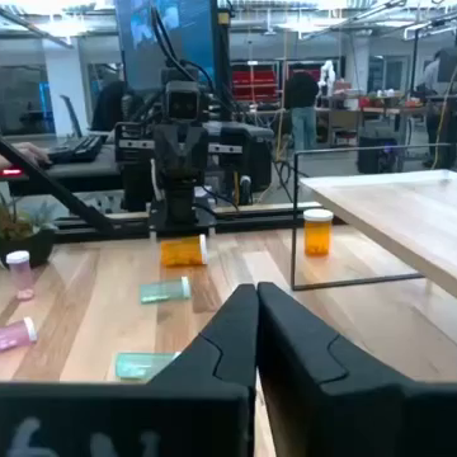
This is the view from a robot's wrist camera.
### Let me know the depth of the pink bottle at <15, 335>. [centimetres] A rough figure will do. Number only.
43

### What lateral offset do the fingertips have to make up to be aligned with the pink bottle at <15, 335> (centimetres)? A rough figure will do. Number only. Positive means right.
-22

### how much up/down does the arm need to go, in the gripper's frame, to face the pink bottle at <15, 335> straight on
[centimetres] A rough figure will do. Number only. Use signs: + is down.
20

